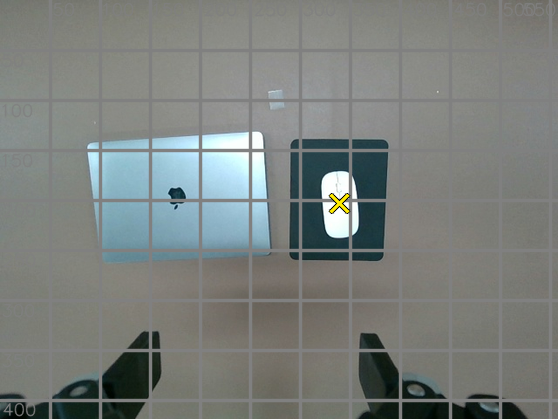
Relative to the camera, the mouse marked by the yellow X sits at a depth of 57 centimetres.
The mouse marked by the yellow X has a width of 6 centimetres.
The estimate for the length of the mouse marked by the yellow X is 11 centimetres.
